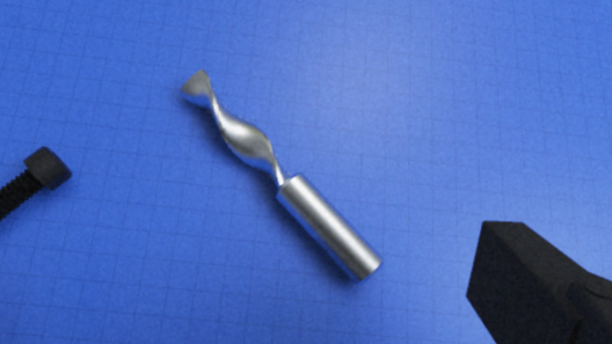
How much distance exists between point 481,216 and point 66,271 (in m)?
0.133

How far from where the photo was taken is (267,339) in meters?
0.133

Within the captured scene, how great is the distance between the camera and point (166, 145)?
0.147 metres

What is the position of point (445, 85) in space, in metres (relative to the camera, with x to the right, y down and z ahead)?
(0.051, -0.032, 0.166)

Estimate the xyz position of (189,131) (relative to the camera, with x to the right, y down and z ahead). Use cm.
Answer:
(-3.9, -1.4, 14.9)

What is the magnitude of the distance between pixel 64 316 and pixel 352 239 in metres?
0.087

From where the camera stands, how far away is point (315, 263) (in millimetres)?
142

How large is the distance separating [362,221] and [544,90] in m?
0.087

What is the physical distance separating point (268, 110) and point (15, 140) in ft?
0.270

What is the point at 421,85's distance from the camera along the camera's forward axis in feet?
0.541

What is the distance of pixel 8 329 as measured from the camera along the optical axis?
4.94 inches

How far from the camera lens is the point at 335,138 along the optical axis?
0.508ft

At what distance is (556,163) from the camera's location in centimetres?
16.2

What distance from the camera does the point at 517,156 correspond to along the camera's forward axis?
16.1 centimetres

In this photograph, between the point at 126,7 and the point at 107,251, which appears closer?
the point at 107,251
